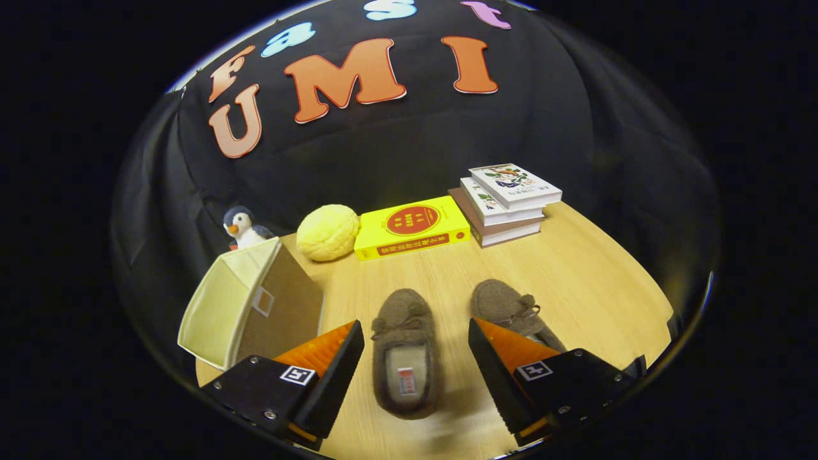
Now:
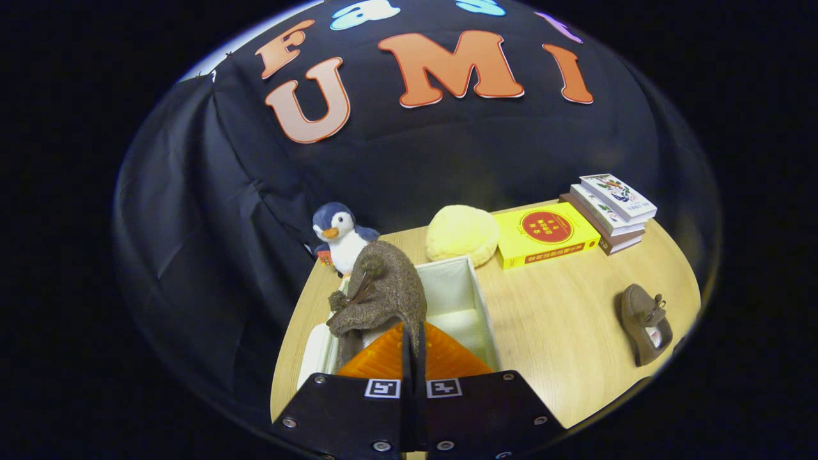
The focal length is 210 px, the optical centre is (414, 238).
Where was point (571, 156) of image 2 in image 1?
[472, 149]
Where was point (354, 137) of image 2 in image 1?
[267, 151]
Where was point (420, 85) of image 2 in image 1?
[311, 103]
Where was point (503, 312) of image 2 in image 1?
[342, 302]
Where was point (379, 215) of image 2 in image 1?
[290, 218]
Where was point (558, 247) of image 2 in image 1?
[413, 239]
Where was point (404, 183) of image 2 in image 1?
[304, 188]
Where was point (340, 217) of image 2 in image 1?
[239, 217]
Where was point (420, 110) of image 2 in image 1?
[311, 124]
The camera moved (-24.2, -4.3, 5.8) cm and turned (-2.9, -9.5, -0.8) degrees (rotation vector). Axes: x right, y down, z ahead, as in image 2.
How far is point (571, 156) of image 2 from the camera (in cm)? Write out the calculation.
Same point in image 1: (472, 149)
Lens distortion: too large to triangulate
Depth ≈ 50.1 cm
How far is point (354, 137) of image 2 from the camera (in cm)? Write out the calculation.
Same point in image 1: (267, 151)
Lens distortion: too large to triangulate
Depth ≈ 54.0 cm
